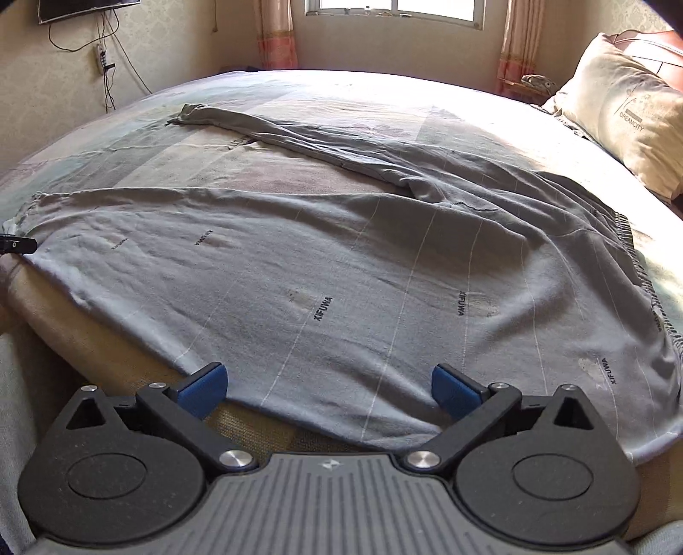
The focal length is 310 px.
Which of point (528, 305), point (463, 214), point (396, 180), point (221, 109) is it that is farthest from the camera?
point (221, 109)

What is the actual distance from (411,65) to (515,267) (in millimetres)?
2488

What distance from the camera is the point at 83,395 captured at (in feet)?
0.228

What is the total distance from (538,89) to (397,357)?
76.82 inches

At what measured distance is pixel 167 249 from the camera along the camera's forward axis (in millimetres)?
229

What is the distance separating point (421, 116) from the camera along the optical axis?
0.522 metres

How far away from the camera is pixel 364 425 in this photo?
0.137 meters

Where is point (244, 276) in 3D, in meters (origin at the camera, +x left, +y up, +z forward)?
(0.056, 0.011, 0.202)

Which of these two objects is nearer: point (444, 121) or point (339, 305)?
point (339, 305)

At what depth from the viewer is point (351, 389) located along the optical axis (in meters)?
0.149

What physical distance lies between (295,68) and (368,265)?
2682mm

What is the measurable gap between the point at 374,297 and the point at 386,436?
0.082 meters

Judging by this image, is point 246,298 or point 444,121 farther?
point 444,121

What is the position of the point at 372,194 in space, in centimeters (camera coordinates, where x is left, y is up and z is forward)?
(-3.4, 7.8, 24.1)

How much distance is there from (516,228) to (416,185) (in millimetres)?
98

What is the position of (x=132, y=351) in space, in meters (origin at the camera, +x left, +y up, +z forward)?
(0.119, -0.035, 0.164)

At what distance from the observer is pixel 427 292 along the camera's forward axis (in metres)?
0.189

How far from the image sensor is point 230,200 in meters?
0.269

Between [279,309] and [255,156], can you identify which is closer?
[279,309]

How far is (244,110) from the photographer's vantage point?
1.813 ft

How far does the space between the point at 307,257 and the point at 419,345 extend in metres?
0.095

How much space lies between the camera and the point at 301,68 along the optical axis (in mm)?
2170

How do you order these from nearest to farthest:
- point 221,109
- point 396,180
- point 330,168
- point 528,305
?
point 528,305
point 396,180
point 330,168
point 221,109
